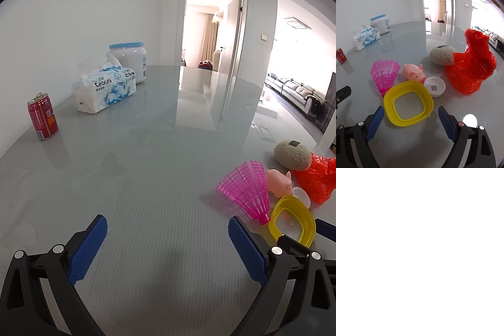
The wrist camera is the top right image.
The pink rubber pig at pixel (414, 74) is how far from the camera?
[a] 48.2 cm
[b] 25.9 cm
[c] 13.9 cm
[c] 13.9 cm

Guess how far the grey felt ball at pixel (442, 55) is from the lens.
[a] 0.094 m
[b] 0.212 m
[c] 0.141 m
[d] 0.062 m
[c] 0.141 m

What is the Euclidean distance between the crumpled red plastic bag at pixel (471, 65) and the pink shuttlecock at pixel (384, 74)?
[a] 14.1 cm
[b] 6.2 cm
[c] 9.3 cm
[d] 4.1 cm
[a] 14.1 cm

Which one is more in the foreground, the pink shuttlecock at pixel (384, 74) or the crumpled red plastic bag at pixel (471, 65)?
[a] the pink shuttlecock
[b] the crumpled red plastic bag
[b] the crumpled red plastic bag

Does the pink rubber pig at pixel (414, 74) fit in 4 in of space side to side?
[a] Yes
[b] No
[a] Yes

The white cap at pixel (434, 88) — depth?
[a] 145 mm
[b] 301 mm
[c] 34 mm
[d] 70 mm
[a] 145 mm

